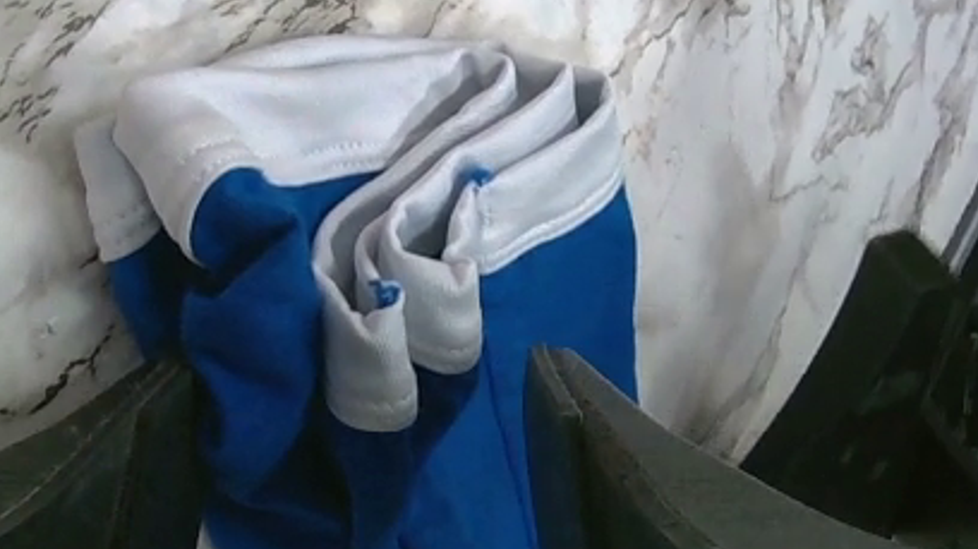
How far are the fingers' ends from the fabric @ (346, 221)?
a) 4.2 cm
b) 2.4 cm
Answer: b
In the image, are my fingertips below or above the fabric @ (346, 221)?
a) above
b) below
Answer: b
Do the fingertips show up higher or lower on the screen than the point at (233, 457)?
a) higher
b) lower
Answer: a
